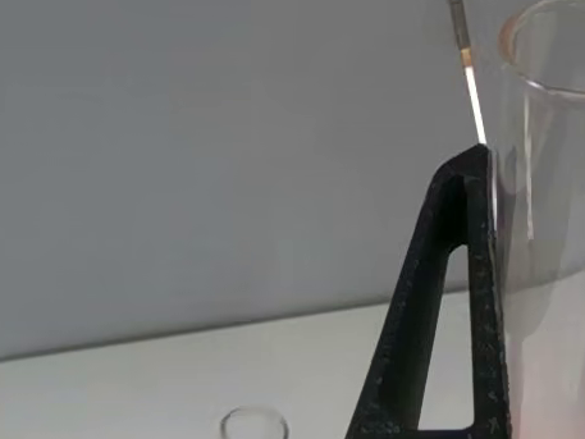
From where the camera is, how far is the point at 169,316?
482 mm

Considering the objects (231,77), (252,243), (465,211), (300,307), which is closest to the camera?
(465,211)

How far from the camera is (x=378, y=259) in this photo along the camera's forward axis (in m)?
0.438

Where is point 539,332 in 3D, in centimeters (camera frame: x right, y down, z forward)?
(3.4, 1.6, 11.2)

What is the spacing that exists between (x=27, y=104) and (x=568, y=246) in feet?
1.032

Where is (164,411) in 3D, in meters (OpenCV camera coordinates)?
(-0.063, 0.099, 0.457)

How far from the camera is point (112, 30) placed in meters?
0.346

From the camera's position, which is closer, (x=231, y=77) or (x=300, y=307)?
(x=231, y=77)

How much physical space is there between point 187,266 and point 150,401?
0.247ft

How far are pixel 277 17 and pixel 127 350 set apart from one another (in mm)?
238

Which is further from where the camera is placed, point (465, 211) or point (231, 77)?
point (231, 77)

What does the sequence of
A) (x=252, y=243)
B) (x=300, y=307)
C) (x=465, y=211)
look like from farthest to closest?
1. (x=300, y=307)
2. (x=252, y=243)
3. (x=465, y=211)

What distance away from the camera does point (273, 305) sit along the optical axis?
0.470m

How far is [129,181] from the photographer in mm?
407

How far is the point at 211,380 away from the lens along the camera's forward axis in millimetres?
461

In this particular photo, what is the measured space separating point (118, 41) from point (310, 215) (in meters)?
0.123

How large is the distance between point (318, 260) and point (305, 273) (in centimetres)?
1.2

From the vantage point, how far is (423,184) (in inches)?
15.61

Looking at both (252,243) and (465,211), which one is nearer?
(465,211)

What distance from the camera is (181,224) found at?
42.7 centimetres

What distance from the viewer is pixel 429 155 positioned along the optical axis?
382 millimetres

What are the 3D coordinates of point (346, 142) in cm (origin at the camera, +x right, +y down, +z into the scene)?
(2.6, -3.5, 38.1)

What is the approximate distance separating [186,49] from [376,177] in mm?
105
